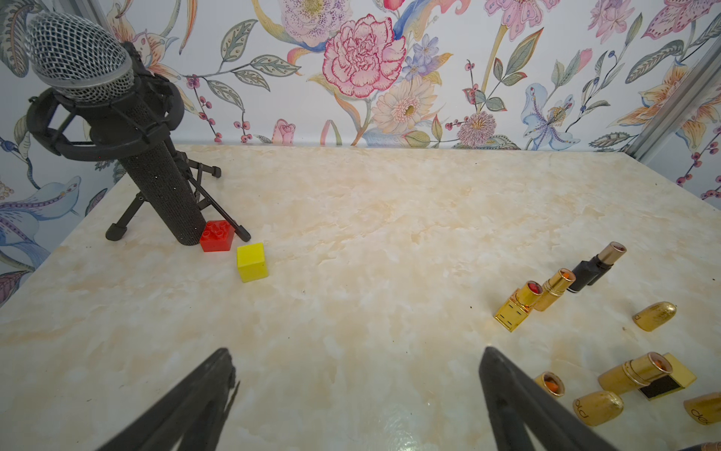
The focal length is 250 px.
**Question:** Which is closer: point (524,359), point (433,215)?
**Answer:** Point (524,359)

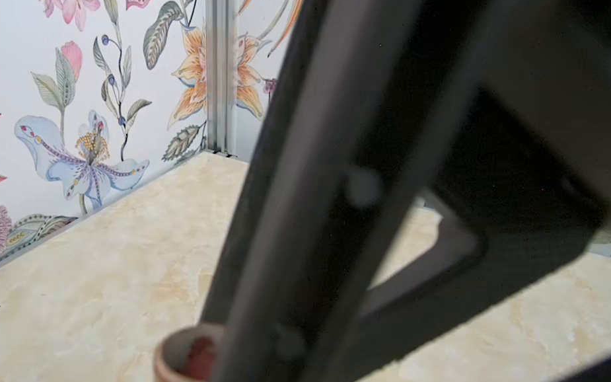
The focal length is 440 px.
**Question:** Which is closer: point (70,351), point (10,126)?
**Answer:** Point (70,351)

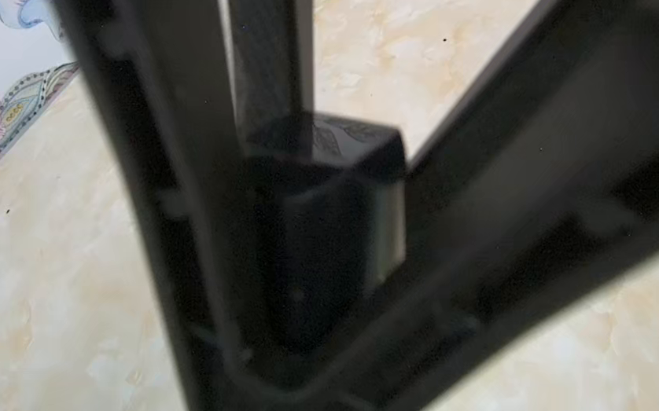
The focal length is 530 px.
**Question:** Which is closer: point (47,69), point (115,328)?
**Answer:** Point (115,328)

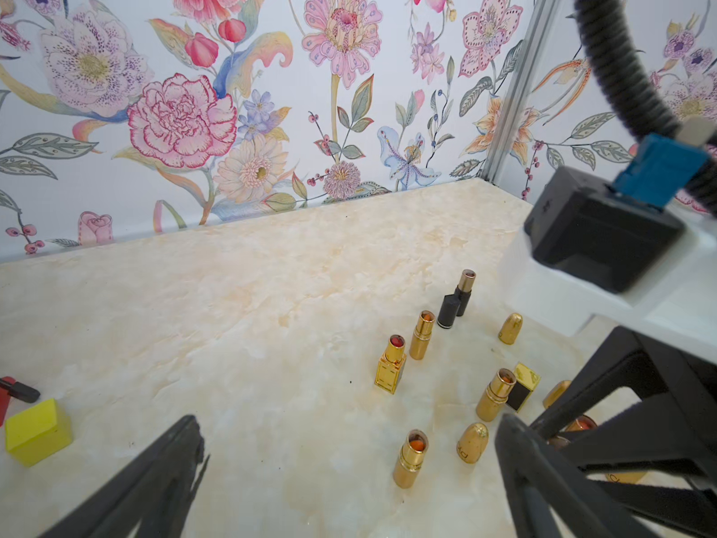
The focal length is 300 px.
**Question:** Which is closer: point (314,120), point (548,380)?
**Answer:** Point (548,380)

